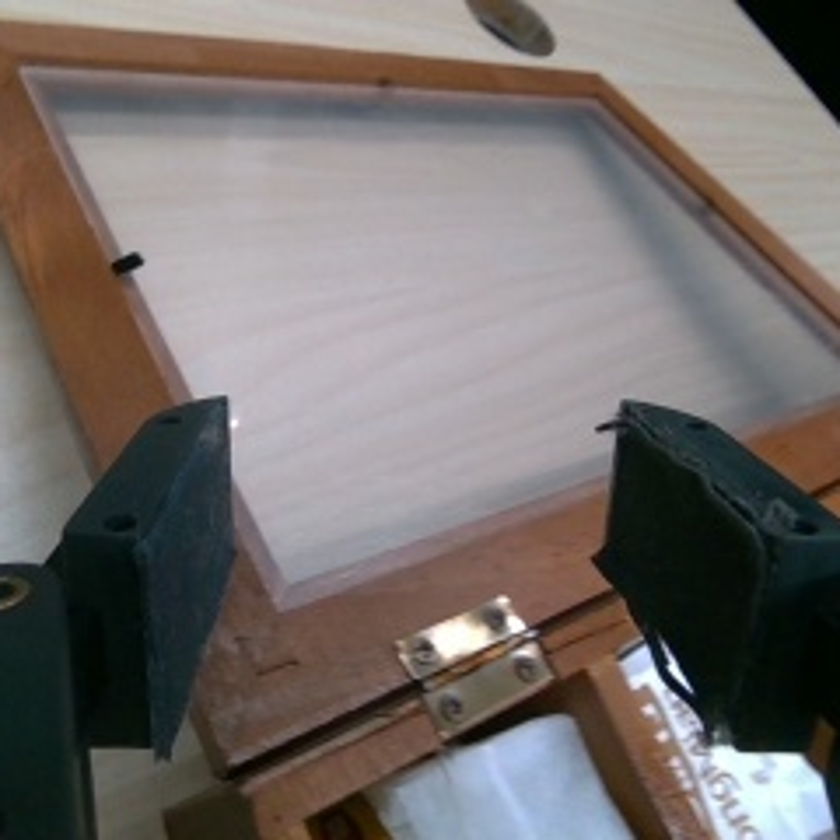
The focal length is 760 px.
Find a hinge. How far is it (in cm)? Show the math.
Position in the image: (477, 663)
Opposite edges: (453, 618), (498, 708)
Apparent size = √((498 − 453)² + (708 − 618)²) = 101 px
True size ≈ 1.5 cm
Distance from the camera = focal length × true size ÷ apparent size = 760 × 1.5 ÷ 101 = 11.3 cm
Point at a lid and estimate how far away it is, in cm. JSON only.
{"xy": [435, 260], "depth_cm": 24.4}
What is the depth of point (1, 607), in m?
0.065
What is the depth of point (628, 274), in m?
0.287
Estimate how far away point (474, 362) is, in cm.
22.7
